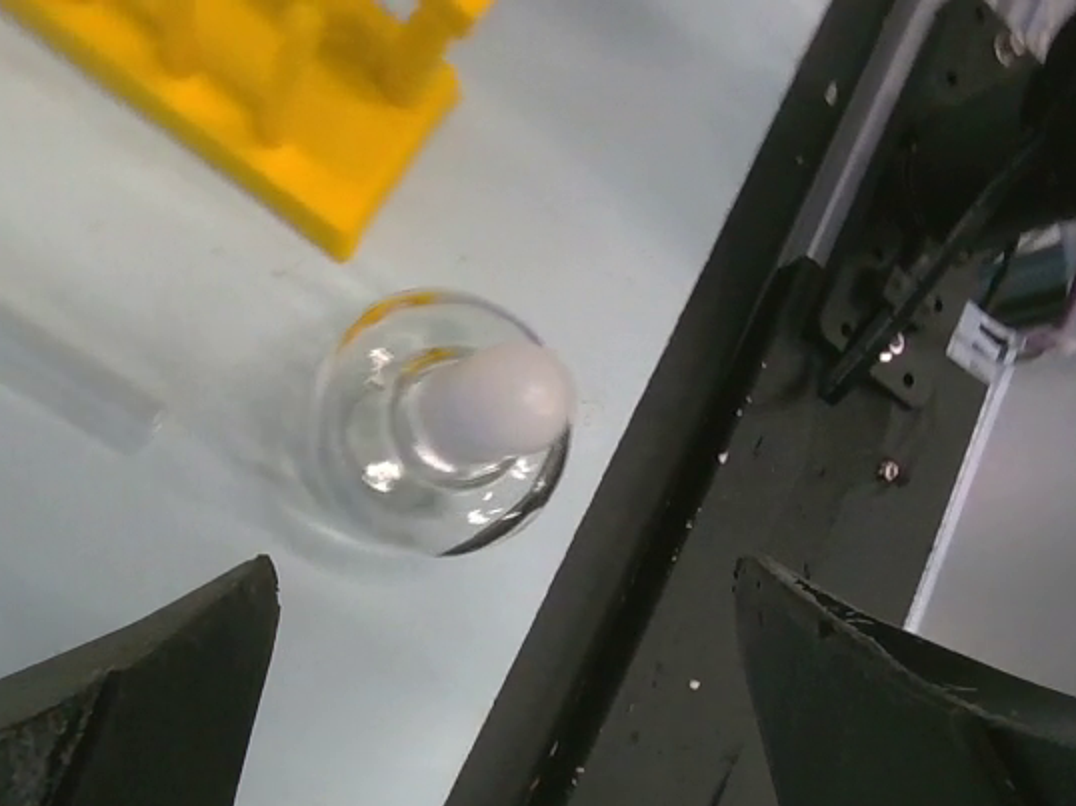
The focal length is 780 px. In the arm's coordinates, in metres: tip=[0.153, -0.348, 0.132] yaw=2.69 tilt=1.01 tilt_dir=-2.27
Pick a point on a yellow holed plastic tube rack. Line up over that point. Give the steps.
Yellow holed plastic tube rack: at (313, 101)
Spot straight below the gripper: (374, 566)
Gap right in the image ≈ -0.025 m
Gap up in the image ≈ 0.149 m
Image right, in the arm's axes = (cos(yaw), sin(yaw)) = (cos(2.69), sin(2.69)) = (-0.900, 0.436)
Image up, in the arm's axes = (-sin(yaw), cos(yaw)) = (-0.436, -0.900)
Move = gap right * image right + gap up * image up = -0.025 * (-0.900, 0.436) + 0.149 * (-0.436, -0.900) = (-0.042, -0.145) m
Goal = tip + move = (0.153, -0.348) + (-0.042, -0.145) = (0.111, -0.493) m
Distance to move = sqrt((-0.042)^2 + (-0.145)^2) = 0.151 m
Already lined up (within 0.02 m)? 0.151 >= 0.02, so no
